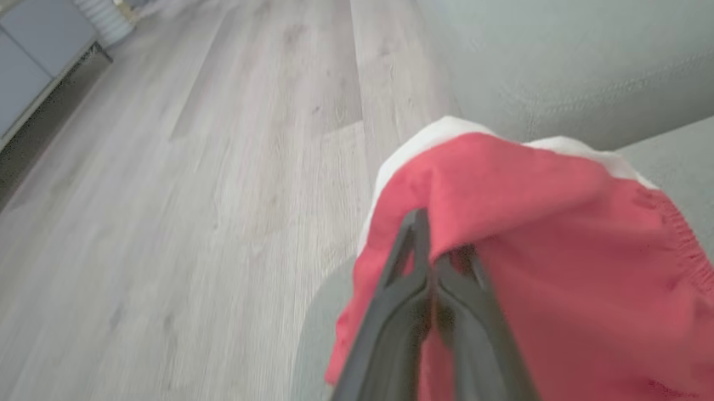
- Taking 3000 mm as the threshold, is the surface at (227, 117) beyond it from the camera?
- no
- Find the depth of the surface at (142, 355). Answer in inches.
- approximately 37.7 in
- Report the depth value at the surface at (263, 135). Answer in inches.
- approximately 52.5 in
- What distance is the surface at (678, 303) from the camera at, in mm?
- approximately 137 mm
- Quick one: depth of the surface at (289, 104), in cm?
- approximately 139.7 cm
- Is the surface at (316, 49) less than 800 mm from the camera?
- no
